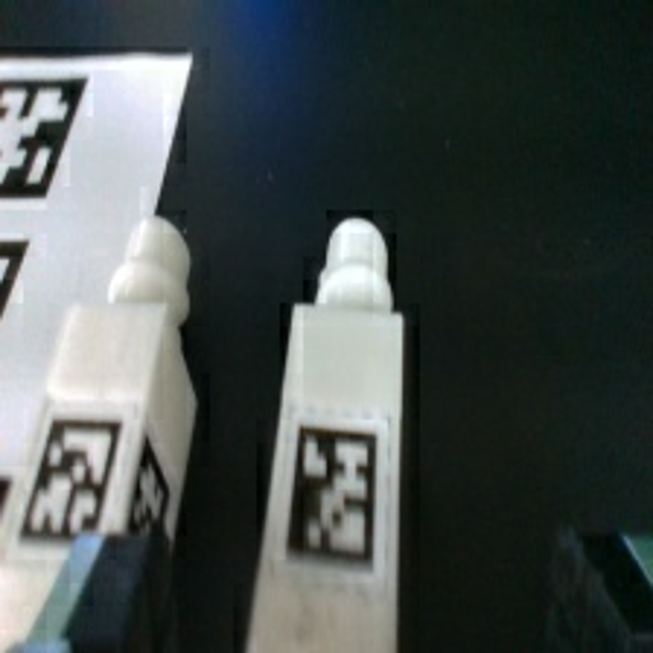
Quick one: pixel [51, 497] or pixel [499, 135], which is farther out from the camera?
pixel [499, 135]

Quick one: pixel [16, 120] or pixel [505, 237], which is farther out from the camera?
pixel [16, 120]

Quick one: pixel [83, 330] or pixel [330, 158], which is farther out from the camera?
pixel [330, 158]

